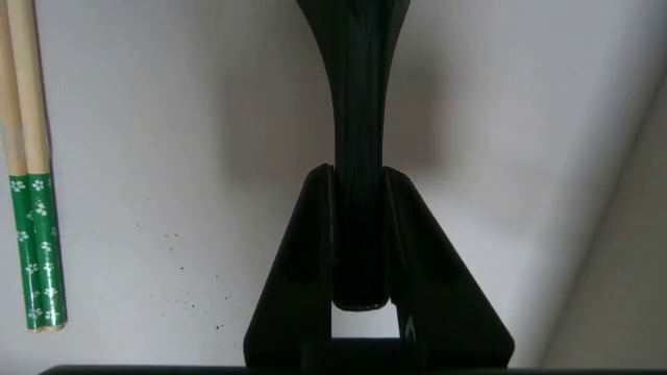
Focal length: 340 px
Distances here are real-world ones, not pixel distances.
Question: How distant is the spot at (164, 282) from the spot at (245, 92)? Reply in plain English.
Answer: The actual distance between the spot at (245, 92) and the spot at (164, 282) is close to 10.4 centimetres.

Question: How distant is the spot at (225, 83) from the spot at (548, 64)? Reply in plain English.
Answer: The actual distance between the spot at (548, 64) and the spot at (225, 83) is close to 14.1 centimetres.

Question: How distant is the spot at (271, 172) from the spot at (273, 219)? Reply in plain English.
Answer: The actual distance between the spot at (273, 219) and the spot at (271, 172) is close to 2.3 centimetres.

